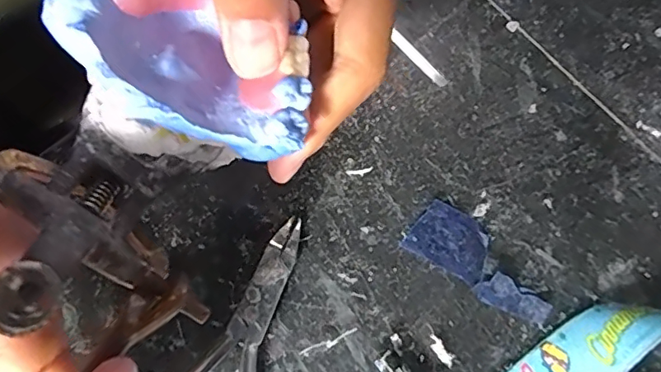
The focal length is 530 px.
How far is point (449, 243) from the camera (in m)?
0.186
